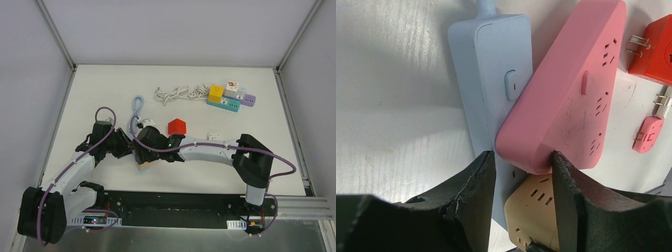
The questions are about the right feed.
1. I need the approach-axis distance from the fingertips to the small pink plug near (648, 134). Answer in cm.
Roughly 18 centimeters ahead of the tips.
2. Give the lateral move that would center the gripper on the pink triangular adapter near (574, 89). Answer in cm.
I'd say 4 centimeters right.
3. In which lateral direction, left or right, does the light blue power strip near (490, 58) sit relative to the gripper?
Left, that's it.
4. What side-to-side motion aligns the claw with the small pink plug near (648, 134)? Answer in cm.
Roughly 24 centimeters right for the small pink plug near (648, 134).
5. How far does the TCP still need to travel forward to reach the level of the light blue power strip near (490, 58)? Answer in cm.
3 centimeters from the fingertips.
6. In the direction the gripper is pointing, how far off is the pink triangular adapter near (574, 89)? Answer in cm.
Close to 4 centimeters.
